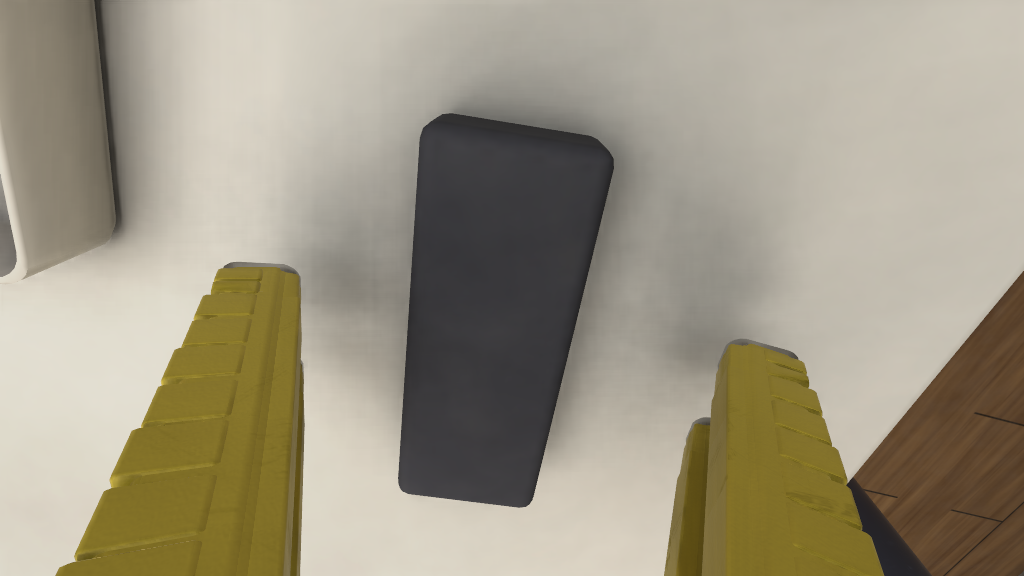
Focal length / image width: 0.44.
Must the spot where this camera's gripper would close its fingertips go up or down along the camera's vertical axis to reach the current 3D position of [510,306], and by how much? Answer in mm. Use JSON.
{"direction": "up", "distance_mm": 18}

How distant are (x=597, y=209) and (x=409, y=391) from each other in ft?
0.263

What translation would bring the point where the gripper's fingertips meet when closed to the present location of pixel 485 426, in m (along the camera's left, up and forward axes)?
(0.007, -0.022, 0.007)

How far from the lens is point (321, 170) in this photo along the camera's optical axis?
5.70 inches

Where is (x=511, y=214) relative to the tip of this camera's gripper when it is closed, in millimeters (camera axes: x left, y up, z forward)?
(-1, 42, -24)

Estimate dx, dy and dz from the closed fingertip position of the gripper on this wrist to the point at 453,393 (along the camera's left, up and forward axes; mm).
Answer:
(17, -10, 1)

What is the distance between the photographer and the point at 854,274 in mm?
156

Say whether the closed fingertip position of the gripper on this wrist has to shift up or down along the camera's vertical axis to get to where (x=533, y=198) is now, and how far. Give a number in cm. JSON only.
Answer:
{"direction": "up", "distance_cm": 4.6}

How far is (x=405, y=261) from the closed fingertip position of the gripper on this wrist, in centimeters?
4.9

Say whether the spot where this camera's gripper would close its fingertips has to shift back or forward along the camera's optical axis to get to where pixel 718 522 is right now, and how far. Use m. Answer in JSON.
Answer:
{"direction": "back", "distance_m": 0.064}

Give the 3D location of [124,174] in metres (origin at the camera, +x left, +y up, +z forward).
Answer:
(0.122, 0.036, 0.146)

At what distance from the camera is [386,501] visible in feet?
0.682

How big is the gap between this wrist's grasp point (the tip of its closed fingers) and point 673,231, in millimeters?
68

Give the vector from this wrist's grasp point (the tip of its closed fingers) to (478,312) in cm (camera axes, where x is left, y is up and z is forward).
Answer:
(0.8, 1.6, -1.2)

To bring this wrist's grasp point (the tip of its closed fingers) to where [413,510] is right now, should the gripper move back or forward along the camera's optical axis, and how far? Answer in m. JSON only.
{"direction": "forward", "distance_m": 0.065}

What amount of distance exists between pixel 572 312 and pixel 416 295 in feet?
0.146

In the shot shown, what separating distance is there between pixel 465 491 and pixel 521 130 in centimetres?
12.2

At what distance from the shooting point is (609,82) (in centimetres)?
13.2

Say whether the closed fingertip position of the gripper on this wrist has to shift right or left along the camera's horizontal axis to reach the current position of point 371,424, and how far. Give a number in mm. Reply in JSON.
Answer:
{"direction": "left", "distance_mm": 55}

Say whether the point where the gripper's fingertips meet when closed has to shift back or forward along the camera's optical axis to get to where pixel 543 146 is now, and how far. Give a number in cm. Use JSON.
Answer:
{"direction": "back", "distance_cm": 3.1}
